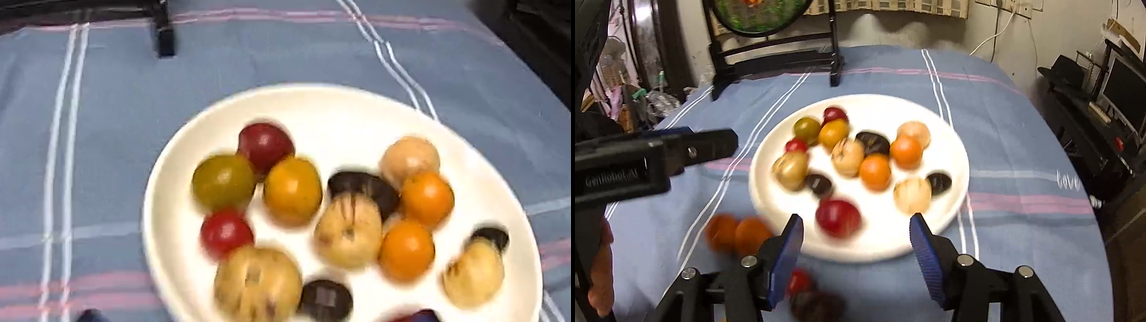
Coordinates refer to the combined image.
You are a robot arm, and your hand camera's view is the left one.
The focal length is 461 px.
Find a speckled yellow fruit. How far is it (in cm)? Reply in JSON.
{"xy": [258, 288], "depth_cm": 22.1}
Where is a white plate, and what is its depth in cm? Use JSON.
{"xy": [520, 233], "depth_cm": 28.3}
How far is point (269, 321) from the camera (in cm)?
21.9
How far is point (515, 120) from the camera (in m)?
0.40
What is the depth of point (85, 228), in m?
0.27
